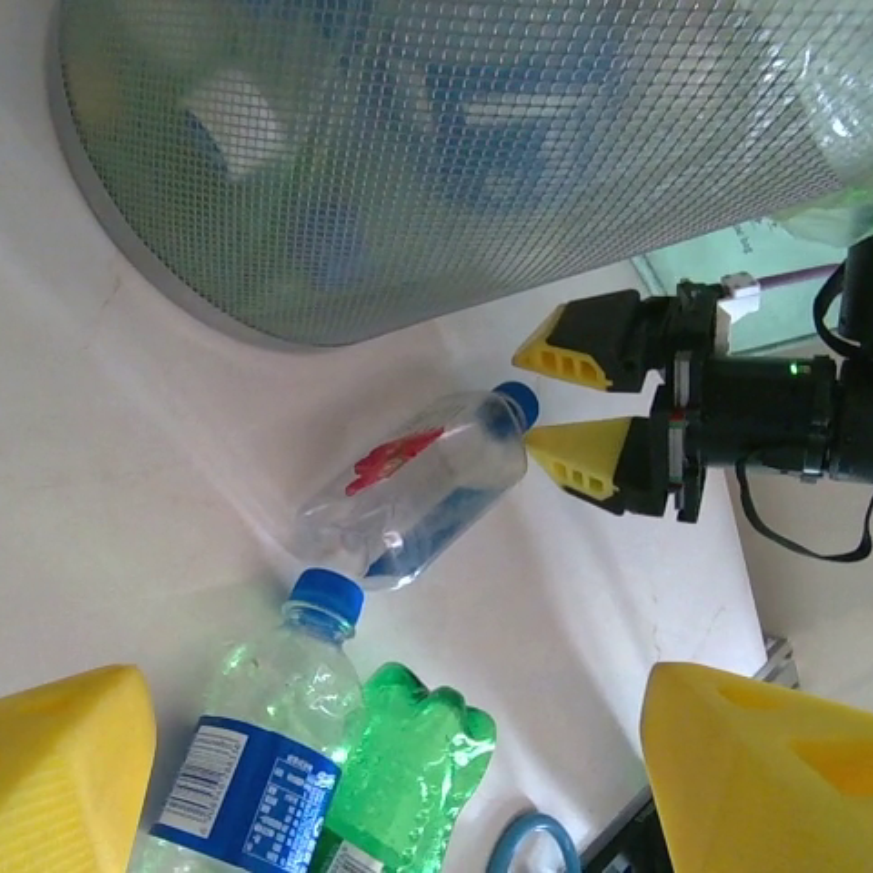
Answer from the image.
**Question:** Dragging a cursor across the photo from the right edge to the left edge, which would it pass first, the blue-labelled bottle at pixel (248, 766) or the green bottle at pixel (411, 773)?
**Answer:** the green bottle

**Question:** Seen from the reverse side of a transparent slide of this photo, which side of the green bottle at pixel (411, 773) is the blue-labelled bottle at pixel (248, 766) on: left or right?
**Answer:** right

